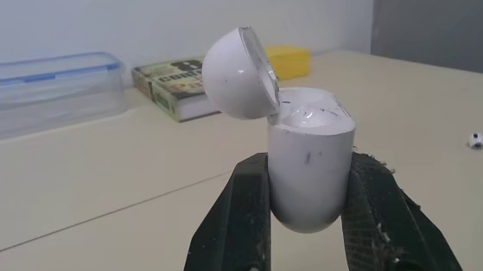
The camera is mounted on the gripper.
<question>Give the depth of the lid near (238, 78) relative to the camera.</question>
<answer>Roughly 0.07 meters from the viewpoint.</answer>
